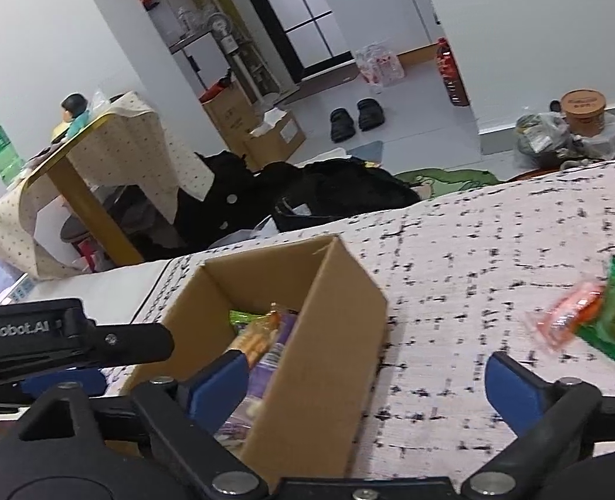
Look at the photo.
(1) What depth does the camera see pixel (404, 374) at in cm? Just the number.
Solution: 30.6
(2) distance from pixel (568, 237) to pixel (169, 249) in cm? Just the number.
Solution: 156.3
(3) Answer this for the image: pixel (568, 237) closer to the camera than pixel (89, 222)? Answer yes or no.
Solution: Yes
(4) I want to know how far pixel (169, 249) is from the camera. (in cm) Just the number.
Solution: 167.3
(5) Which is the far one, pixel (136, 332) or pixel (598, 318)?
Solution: pixel (598, 318)
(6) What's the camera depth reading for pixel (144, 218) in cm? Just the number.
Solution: 170.8
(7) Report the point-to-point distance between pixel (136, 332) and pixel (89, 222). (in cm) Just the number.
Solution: 106.6
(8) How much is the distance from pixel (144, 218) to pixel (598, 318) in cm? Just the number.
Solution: 171.8
